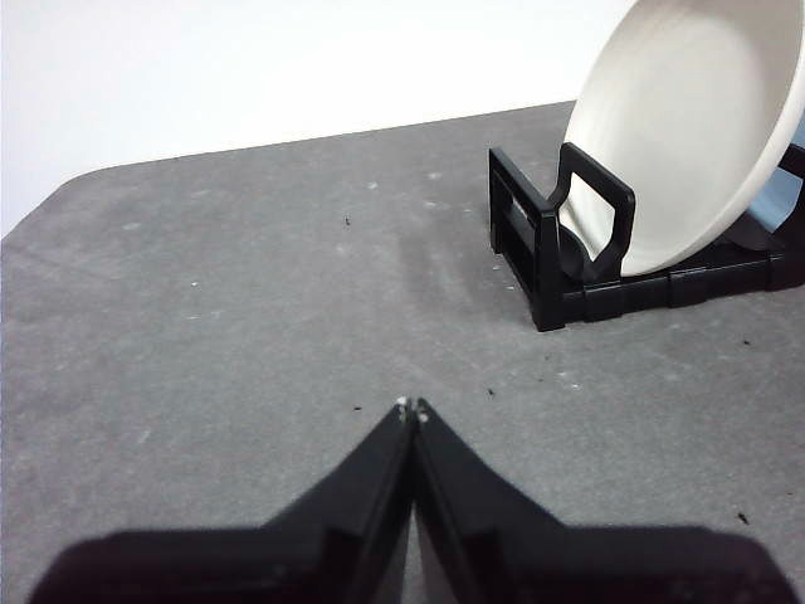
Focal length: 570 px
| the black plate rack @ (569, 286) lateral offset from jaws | right: 96mm |
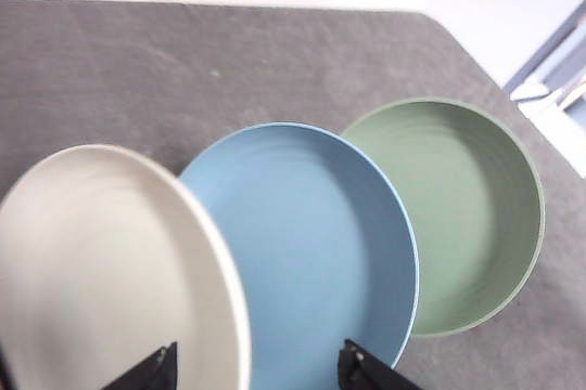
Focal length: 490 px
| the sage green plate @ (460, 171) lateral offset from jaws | right: 164mm |
